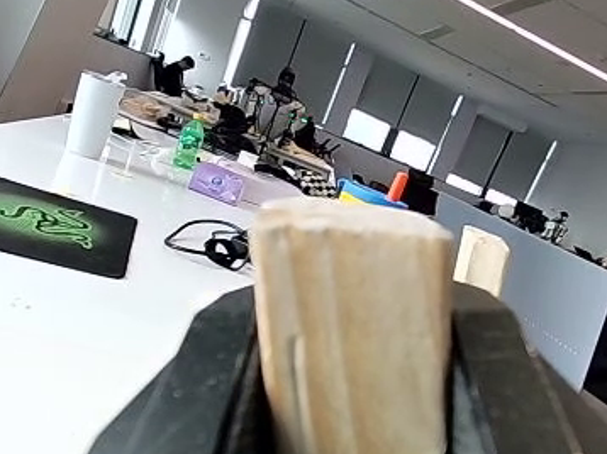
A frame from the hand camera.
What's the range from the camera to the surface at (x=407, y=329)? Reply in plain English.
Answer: Looking through the camera, the surface at (x=407, y=329) is about 6.4 cm away.
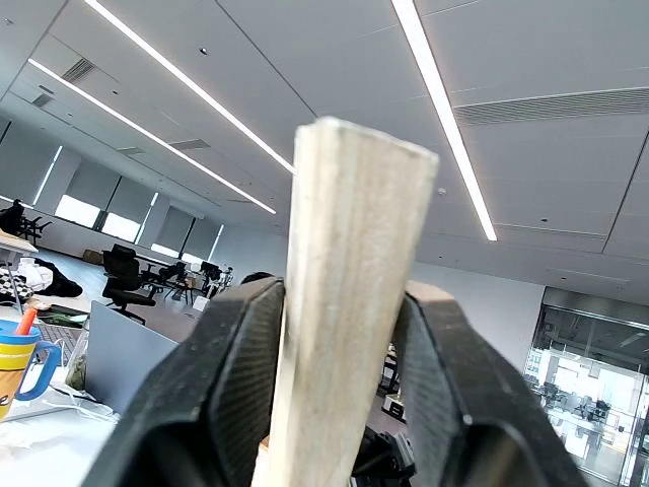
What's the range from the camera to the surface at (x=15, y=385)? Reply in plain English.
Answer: Looking through the camera, the surface at (x=15, y=385) is about 45.3 cm away.
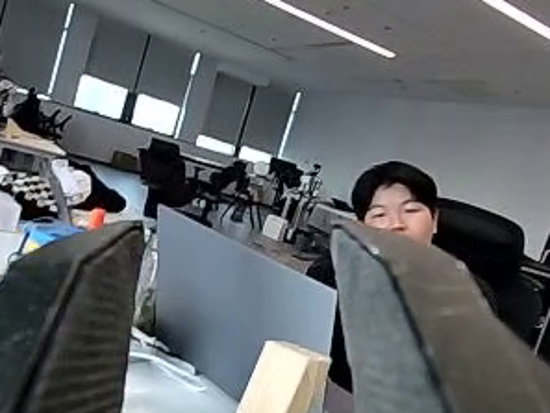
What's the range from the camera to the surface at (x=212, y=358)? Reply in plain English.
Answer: Looking through the camera, the surface at (x=212, y=358) is about 79.3 cm away.
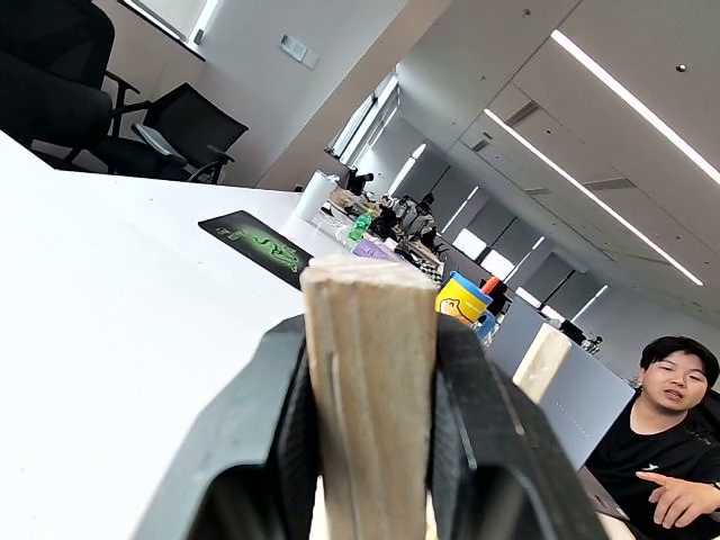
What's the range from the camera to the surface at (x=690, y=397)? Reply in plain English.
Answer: Looking through the camera, the surface at (x=690, y=397) is about 94.5 cm away.
